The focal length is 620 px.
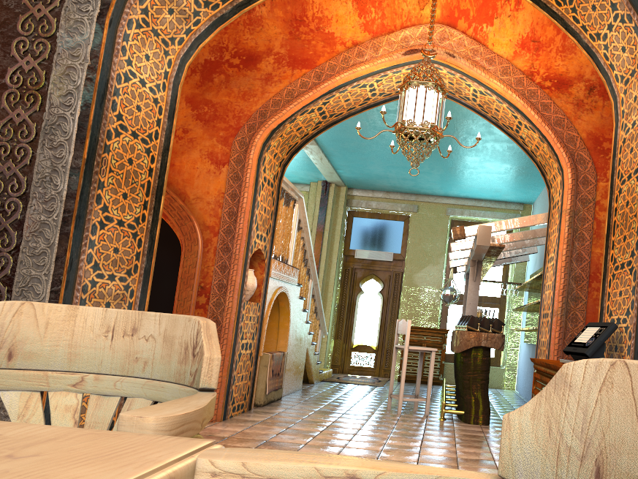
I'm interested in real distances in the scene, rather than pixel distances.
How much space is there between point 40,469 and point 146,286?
466 centimetres

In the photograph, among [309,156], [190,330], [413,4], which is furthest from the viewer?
[309,156]

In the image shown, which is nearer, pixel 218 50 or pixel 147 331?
pixel 147 331

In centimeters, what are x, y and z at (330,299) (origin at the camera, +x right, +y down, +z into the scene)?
(32, 139, 1465)

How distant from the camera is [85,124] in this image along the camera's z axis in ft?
14.3

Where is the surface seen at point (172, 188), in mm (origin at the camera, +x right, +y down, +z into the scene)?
(-1635, -573, 7678)

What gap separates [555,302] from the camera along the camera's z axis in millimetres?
6576

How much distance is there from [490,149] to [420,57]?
12.5 ft

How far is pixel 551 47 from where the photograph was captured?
6.94 meters

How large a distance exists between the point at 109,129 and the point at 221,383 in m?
3.47

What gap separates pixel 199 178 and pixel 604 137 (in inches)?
184

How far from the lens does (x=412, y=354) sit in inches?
547

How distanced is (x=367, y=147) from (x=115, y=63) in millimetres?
7383

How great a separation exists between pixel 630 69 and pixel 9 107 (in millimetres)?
4171

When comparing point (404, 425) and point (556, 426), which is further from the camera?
point (404, 425)

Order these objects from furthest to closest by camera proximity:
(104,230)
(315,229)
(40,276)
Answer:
(315,229)
(104,230)
(40,276)

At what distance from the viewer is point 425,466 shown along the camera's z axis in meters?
0.80

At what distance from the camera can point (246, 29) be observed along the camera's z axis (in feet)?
25.4

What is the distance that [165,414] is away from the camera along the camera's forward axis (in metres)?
1.12

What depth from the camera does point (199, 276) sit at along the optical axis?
7449 mm

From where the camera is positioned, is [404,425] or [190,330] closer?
[190,330]

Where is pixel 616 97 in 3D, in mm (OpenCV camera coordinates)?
(2338, -1148, 4683)

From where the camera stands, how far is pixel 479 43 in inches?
280
